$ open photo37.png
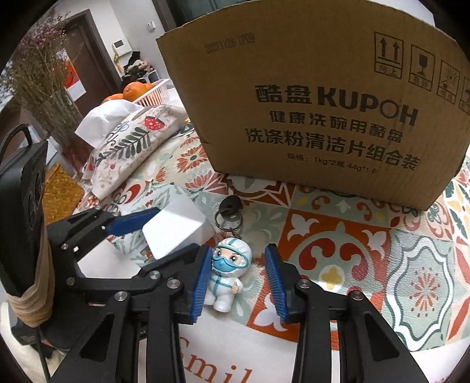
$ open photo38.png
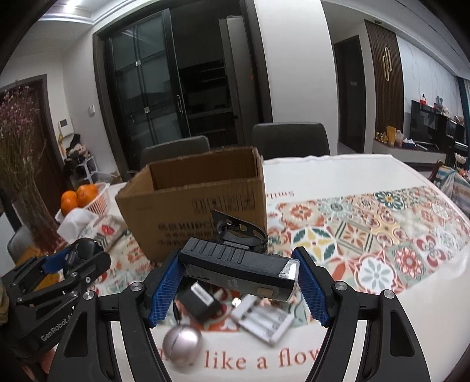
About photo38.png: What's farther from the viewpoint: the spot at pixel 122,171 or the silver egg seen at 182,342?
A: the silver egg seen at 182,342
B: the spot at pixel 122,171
B
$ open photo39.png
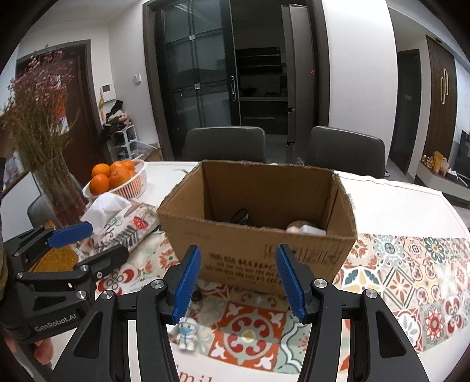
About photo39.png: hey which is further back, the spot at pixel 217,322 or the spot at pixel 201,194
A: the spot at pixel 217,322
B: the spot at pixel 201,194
B
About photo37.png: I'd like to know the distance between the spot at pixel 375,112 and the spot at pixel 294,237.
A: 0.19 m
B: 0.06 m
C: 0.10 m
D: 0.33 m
C
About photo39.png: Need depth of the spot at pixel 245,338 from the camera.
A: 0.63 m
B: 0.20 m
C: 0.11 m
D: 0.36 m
B
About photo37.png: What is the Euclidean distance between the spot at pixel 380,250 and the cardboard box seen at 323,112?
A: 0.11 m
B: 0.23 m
A
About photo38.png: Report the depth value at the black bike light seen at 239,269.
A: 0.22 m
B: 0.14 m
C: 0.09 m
C
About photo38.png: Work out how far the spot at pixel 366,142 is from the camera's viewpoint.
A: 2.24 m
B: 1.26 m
A
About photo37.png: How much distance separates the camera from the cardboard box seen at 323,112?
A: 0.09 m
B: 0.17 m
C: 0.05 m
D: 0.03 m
A
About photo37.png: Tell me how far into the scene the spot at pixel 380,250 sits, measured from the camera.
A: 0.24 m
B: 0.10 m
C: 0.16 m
B
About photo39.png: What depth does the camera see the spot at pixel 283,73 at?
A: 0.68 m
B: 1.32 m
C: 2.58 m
C
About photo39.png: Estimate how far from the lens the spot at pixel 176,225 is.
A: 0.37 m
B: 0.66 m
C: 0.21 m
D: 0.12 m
C
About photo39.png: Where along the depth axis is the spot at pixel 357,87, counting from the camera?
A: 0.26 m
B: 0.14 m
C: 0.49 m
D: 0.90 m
D
